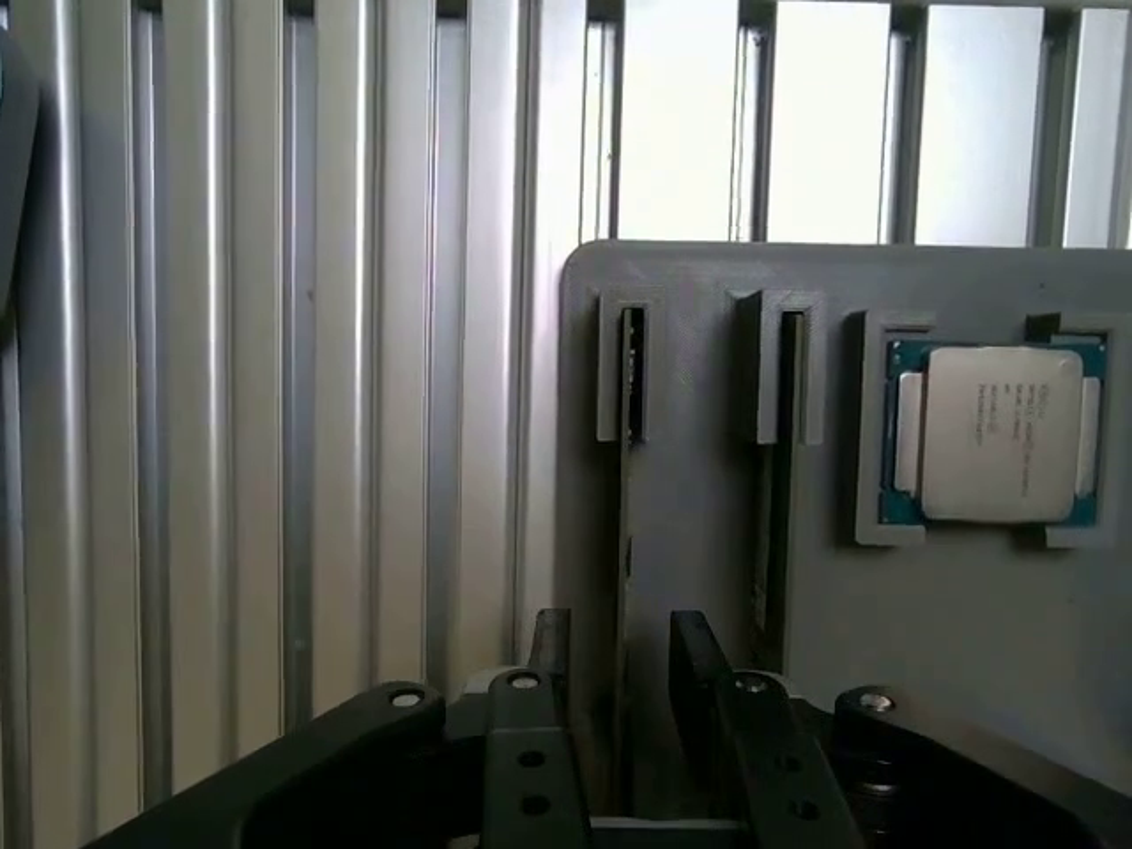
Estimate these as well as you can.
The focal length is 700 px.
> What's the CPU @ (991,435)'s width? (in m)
approx. 0.051 metres
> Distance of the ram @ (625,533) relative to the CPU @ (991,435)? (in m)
approx. 0.091 metres
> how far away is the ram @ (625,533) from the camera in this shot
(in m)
approx. 0.166 metres
